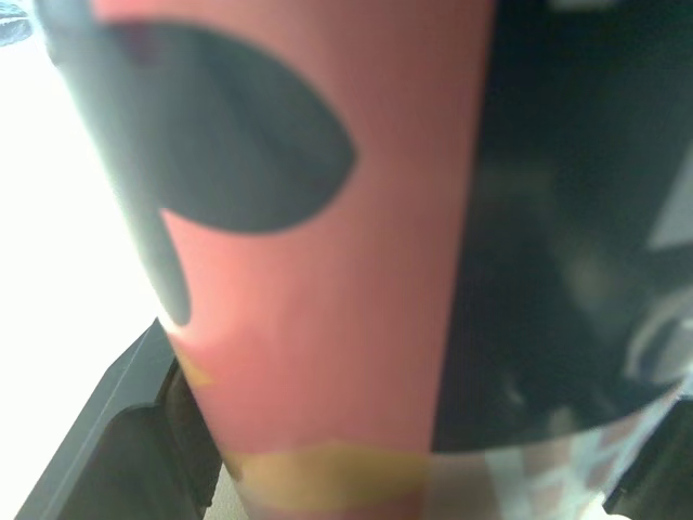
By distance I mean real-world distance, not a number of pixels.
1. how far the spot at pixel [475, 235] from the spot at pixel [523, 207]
6 mm
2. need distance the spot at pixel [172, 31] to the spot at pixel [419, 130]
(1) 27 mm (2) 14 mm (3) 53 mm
(1) 27 mm
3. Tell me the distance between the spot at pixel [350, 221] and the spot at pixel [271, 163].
11 mm
